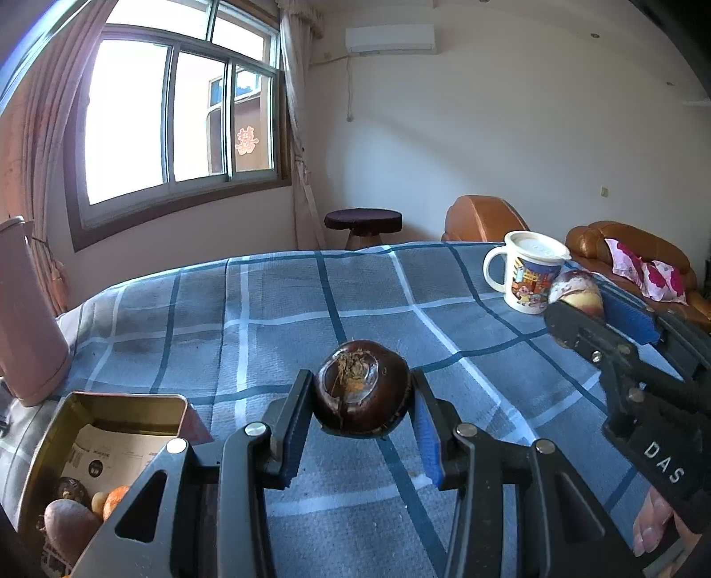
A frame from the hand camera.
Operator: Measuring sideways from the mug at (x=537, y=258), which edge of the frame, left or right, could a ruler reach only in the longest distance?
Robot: Left.
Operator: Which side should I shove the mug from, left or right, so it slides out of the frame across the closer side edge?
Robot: Left.
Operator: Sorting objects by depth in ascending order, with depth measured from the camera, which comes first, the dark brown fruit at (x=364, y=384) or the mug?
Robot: The dark brown fruit.
